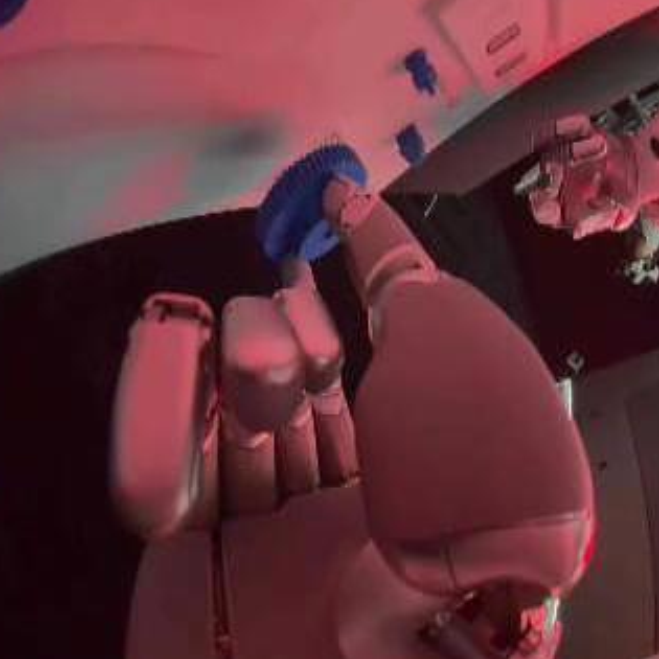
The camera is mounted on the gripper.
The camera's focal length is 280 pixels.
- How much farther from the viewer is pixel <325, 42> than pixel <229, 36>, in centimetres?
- 2.2 centimetres
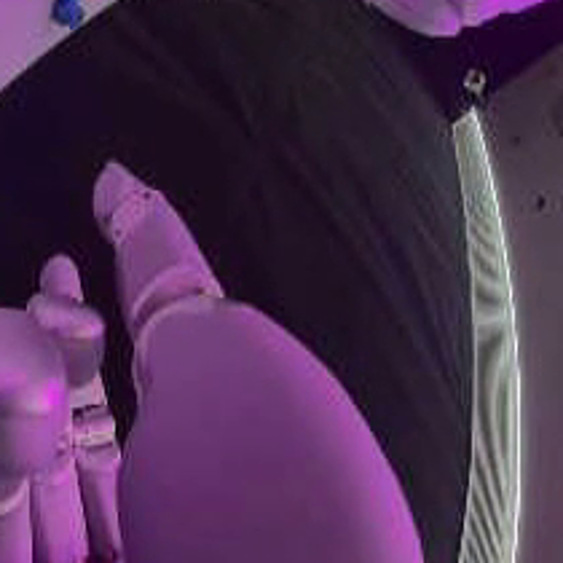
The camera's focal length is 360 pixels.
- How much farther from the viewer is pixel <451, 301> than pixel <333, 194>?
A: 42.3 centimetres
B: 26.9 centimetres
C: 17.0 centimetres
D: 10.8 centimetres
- A
